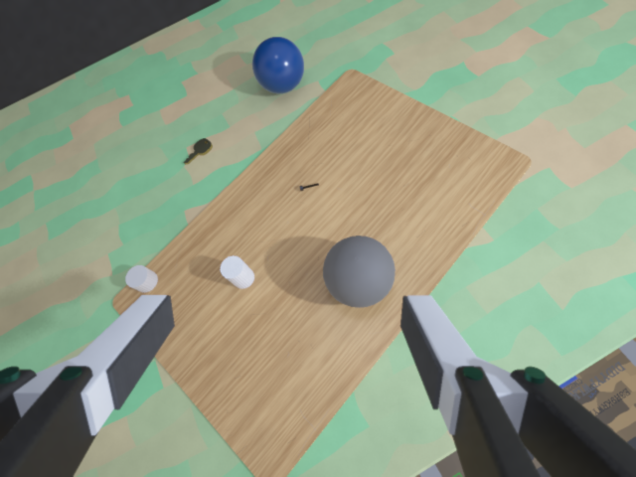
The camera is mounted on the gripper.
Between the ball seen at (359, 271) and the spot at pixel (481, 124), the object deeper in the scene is the spot at pixel (481, 124).
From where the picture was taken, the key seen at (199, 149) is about 404 millimetres away.
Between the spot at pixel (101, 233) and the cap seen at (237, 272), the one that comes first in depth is the cap seen at (237, 272).
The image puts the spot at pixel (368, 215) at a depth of 341 millimetres.
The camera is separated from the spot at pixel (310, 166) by 374 millimetres.
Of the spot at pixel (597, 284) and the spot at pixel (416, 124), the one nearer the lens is the spot at pixel (597, 284).
